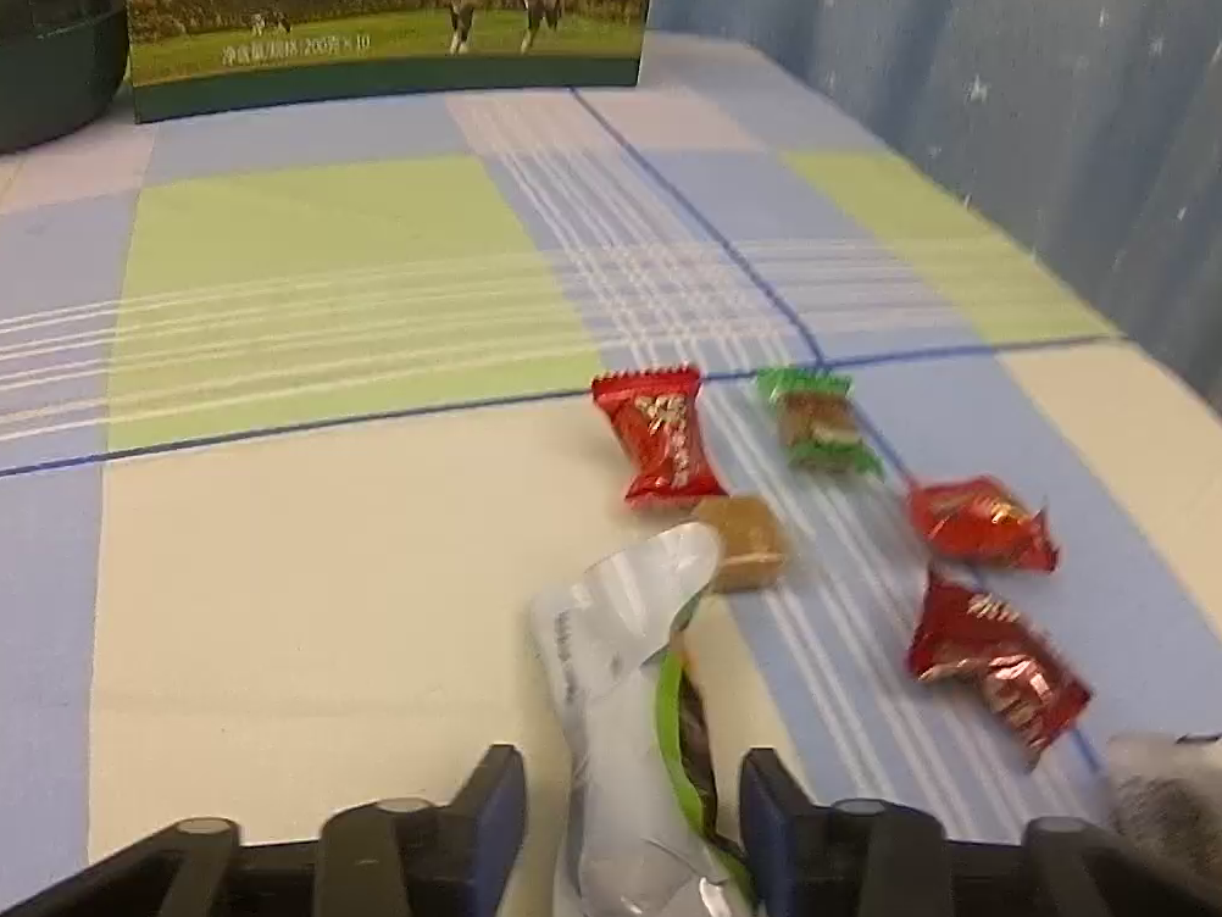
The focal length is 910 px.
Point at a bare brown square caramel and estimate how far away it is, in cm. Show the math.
Position in the image: (749, 540)
Opposite edges: (728, 497), (761, 590)
Size in the image = √((761 − 728)² + (590 − 497)²) = 99 px
Real size ≈ 2.4 cm
Depth = focal length × real size ÷ size in the image = 910 × 2.4 ÷ 99 = 22.1 cm
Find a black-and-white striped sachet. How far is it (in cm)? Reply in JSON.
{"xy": [1178, 811], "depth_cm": 16.4}
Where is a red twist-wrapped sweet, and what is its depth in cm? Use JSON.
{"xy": [660, 438], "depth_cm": 22.8}
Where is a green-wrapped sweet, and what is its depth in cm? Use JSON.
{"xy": [815, 418], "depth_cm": 25.4}
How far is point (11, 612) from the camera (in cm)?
17.7
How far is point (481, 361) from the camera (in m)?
0.26
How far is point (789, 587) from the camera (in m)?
0.22
